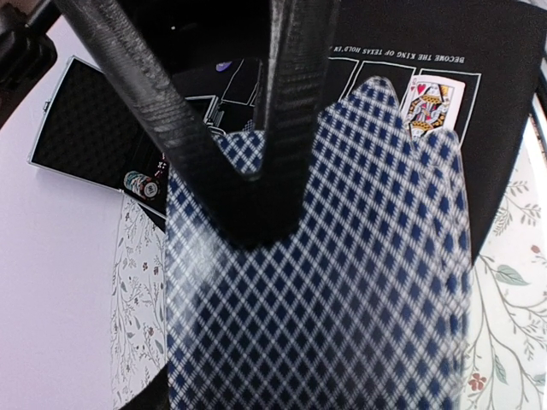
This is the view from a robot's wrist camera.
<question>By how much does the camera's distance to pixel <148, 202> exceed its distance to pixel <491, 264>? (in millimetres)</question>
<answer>281</answer>
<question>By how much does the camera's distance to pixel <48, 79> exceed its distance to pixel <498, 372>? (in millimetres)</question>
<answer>306</answer>
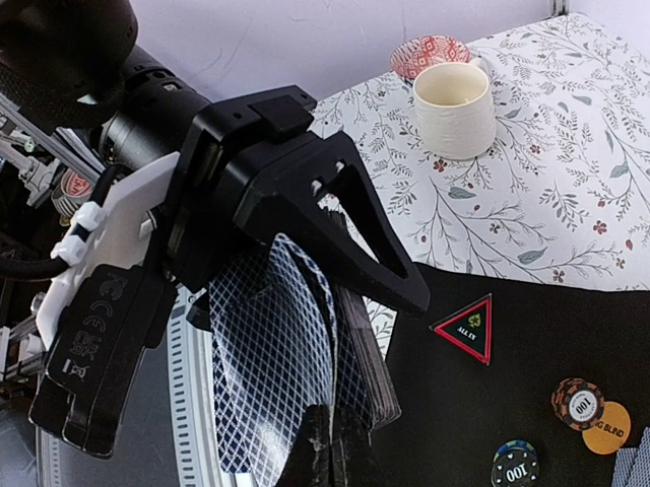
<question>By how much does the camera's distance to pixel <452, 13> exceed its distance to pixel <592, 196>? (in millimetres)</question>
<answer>201</answer>
